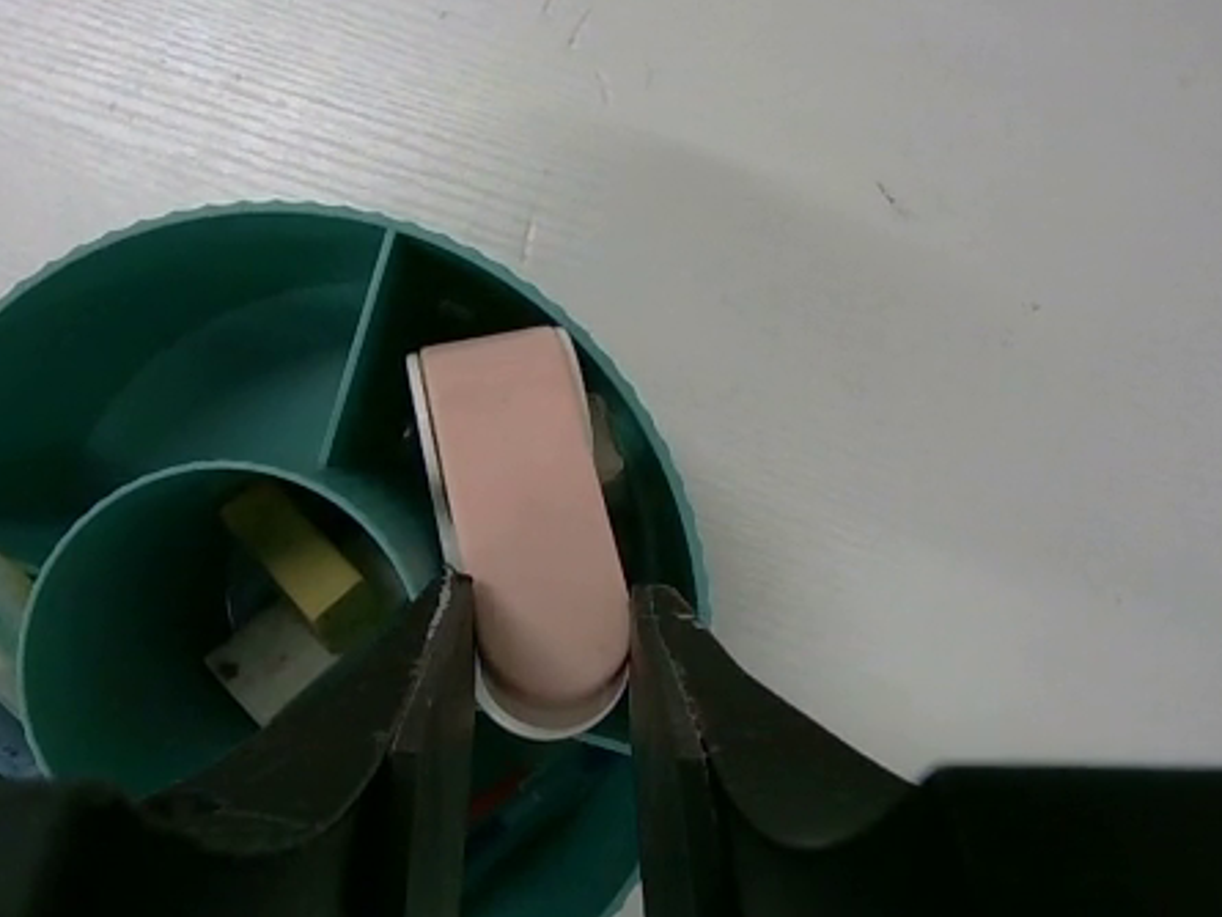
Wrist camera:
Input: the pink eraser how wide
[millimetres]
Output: 23
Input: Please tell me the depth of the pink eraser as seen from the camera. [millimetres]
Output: 158
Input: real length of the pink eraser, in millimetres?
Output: 58
